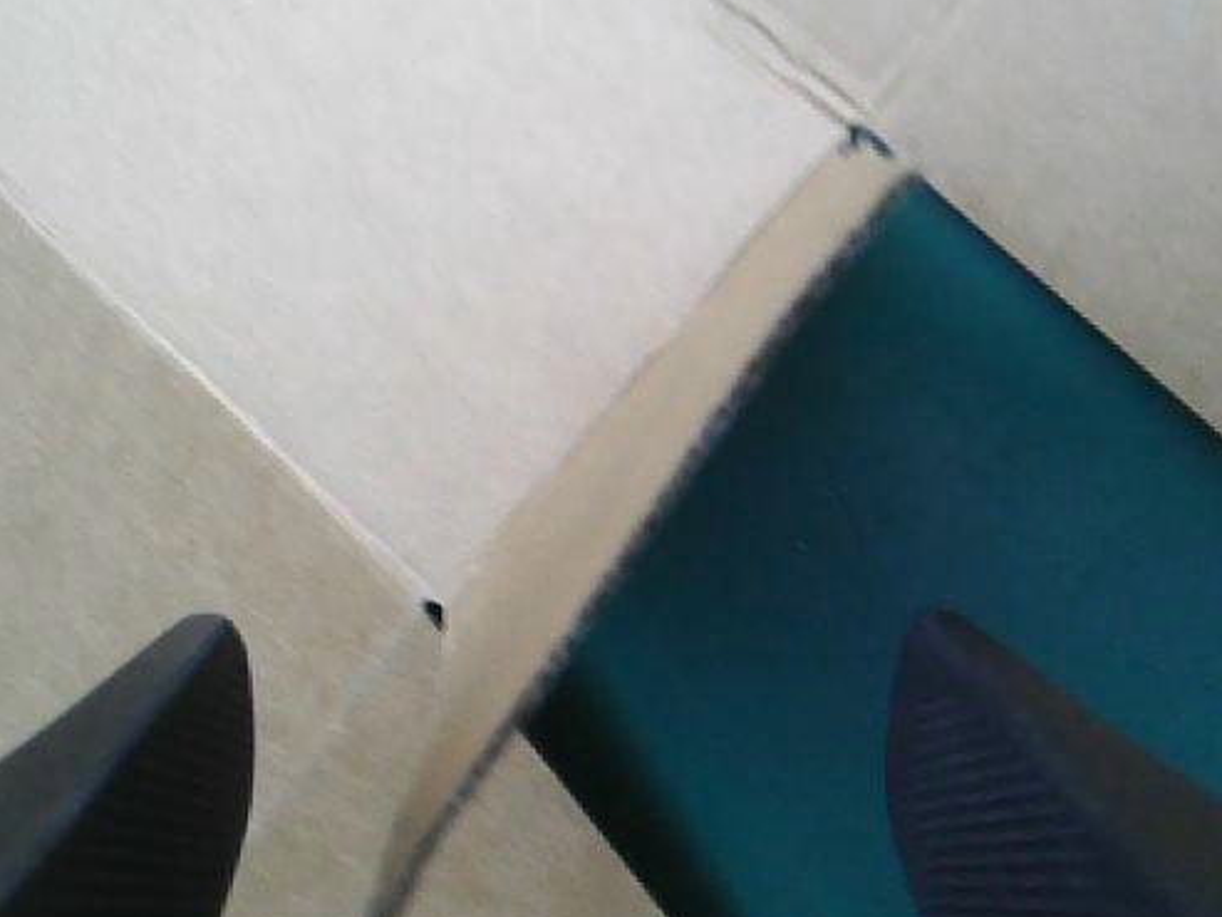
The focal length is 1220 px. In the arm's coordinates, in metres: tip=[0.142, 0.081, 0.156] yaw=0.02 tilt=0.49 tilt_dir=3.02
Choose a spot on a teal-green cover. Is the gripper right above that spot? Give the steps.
Teal-green cover: at (943, 442)
Going straight down, the gripper lands at: (781, 471)
Gap right in the picture ≈ 0.023 m
Gap up in the picture ≈ 0.008 m
Picture right, in the arm's axes = (cos(yaw), sin(yaw)) = (cos(0.02), sin(0.02)) = (1.000, 0.020)
Picture up, in the arm's axes = (-sin(yaw), cos(yaw)) = (-0.020, 1.000)
Move = gap right · picture right + gap up · picture up = 0.023 · (1.000, 0.020) + 0.008 · (-0.020, 1.000) = (0.023, 0.008) m
New position = tip + move = (0.142, 0.081) + (0.023, 0.008) = (0.165, 0.089) m
Distance to move = √(0.023² + 0.008²) = 0.024 m
Lined up (within 0.02 m)? 0.024 ≥ 0.02, so no
